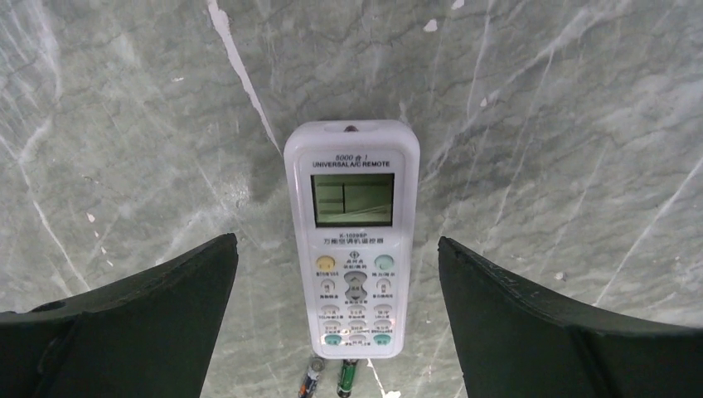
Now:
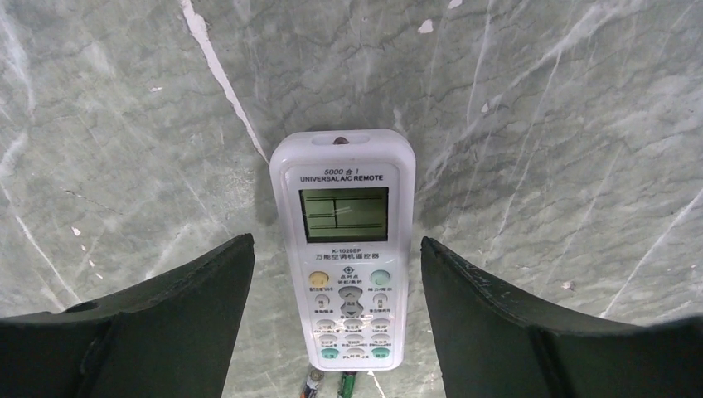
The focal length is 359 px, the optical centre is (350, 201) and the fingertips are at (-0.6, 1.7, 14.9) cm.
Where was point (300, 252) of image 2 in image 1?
[309, 236]
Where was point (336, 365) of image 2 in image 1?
[338, 352]
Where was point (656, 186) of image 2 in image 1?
[642, 179]
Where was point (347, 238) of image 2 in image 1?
[354, 223]
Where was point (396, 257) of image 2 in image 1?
[400, 242]
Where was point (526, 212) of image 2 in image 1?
[522, 203]
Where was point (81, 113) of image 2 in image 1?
[105, 101]
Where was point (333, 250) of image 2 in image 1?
[340, 235]
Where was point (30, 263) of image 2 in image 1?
[43, 249]
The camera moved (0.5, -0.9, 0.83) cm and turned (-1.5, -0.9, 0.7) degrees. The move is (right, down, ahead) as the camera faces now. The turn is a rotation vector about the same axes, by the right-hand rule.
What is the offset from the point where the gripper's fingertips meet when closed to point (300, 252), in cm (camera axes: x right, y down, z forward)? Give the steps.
Match in image 1: (309, 236)
Lens distortion: small
With the camera's turn undone = (309, 236) rotated by (1.5, 0.9, -0.7) degrees = (315, 227)
Shift in y = 227 - 252 = -25 px
Pixels from centre = 227 - 201 = 26 px
Depth = (focal length * move down - pixels from centre * move ahead) / shift = (359 * (-0.9) - 26 * 0.83) / (-25) = (-323.1 - 21.58) / (-25) = -344.68 / (-25) = 13.8 cm
Right of the camera = (x - centre x) * depth / focal length = (300 - 350) * 13.8 / 359 = -1.9 cm
Down from the camera = (y - centre y) * depth / focal length = (252 - 201) * 13.8 / 359 = 2.0 cm
From the fingertips = (right, down, depth) - fingertips = (-1.9, 2.0, 13.8) - (-0.6, 1.7, 14.9) = (-1.3, 0.3, -1.1) cm
Is that point where the fingertips would close? yes
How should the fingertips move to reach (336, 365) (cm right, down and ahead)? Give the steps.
Match in image 1: (338, 352)
Lens distortion: small
With the camera's turn undone = (338, 352) rotated by (1.5, 0.9, -0.7) degrees = (346, 341)
Shift in y = 341 - 365 = -24 px
Pixels from centre = 341 - 201 = 140 px
Depth = (focal length * move down - pixels from centre * move ahead) / shift = (359 * (-0.9) - 140 * 0.83) / (-24) = (-323.1 - 116.2) / (-24) = -439.3 / (-24) = 18.3 cm
Right of the camera = (x - centre x) * depth / focal length = (336 - 350) * 18.3 / 359 = -0.7 cm
Down from the camera = (y - centre y) * depth / focal length = (365 - 201) * 18.3 / 359 = 8.4 cm
From the fingertips = (right, down, depth) - fingertips = (-0.7, 8.4, 18.3) - (-0.6, 1.7, 14.9) = (-0.1, 6.7, 3.4) cm
Is that point where the fingertips would close? no
